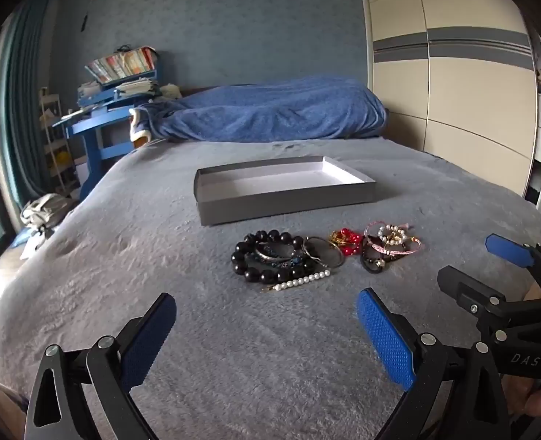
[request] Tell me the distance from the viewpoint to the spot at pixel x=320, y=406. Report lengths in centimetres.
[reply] 9.8 centimetres.
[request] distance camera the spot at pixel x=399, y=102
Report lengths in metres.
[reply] 1.487 metres.
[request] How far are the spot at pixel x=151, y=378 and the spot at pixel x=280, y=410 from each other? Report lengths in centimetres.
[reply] 9.1 centimetres.
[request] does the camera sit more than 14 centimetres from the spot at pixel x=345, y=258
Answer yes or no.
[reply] Yes.
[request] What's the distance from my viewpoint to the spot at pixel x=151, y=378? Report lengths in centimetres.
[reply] 11.2 centimetres.
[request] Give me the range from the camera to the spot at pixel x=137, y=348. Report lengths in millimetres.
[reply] 64 millimetres.
